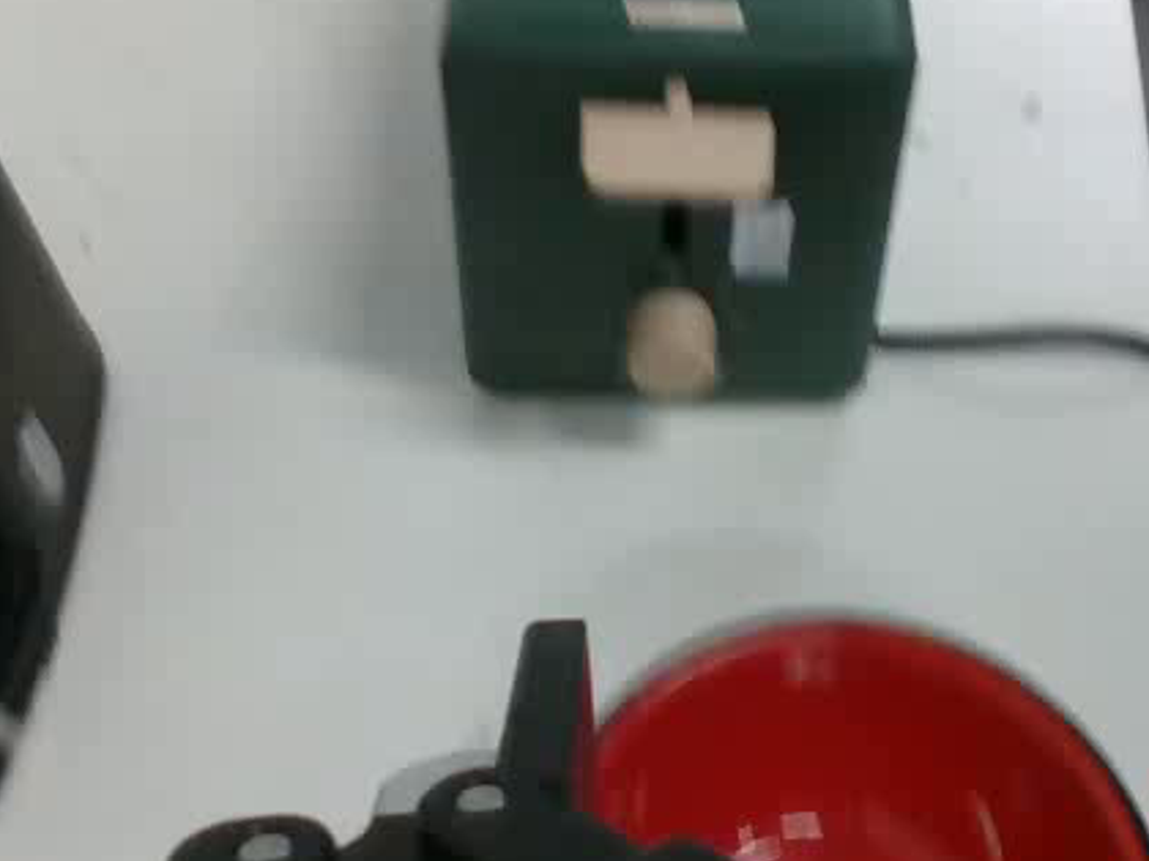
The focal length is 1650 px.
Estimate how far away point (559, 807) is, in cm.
13.3
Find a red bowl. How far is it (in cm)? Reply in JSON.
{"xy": [868, 763], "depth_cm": 48.0}
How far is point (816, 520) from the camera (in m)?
0.538
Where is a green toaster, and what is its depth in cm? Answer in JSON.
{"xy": [679, 58], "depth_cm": 42.4}
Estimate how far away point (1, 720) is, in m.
0.477
